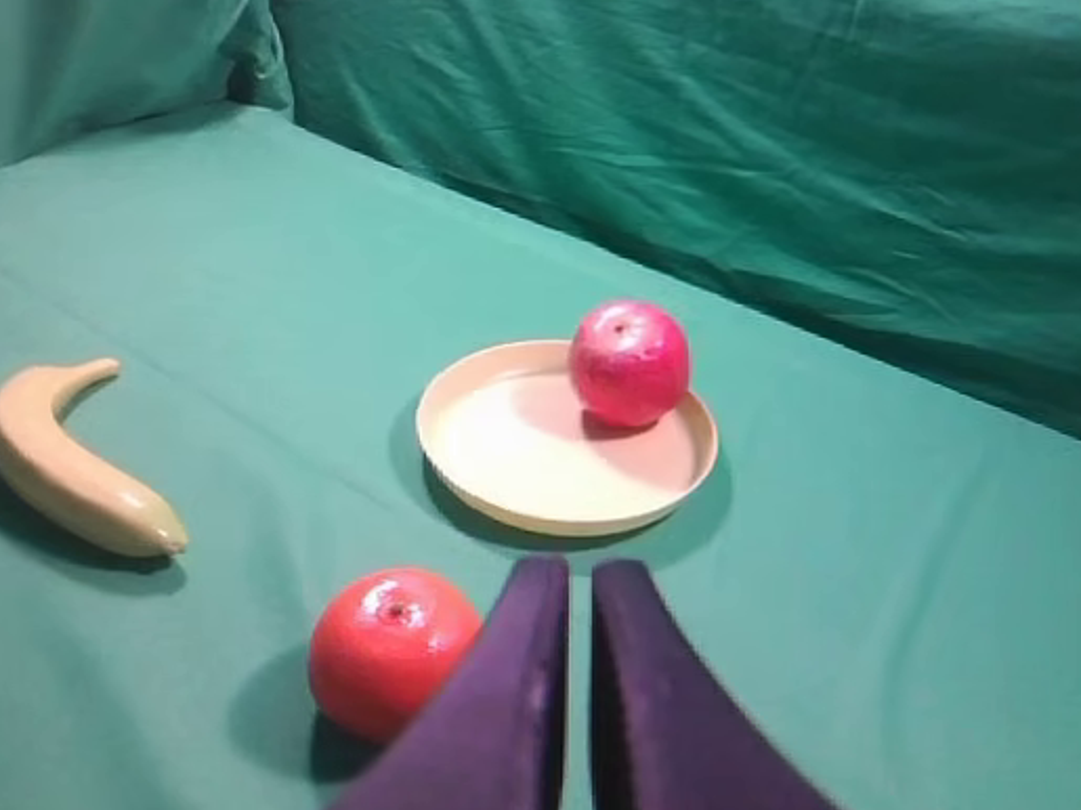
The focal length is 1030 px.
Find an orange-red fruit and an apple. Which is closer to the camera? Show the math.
Orange-red fruit: pixel (391, 647), depth ≈ 42.8 cm
Apple: pixel (630, 364), depth ≈ 64.3 cm
Compare the depths: 42.8 < 64.3
Answer: orange-red fruit
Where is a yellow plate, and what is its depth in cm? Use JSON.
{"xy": [532, 464], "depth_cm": 64.7}
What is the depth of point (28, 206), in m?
0.893
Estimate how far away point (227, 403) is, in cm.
67.9
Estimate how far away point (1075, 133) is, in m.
0.683
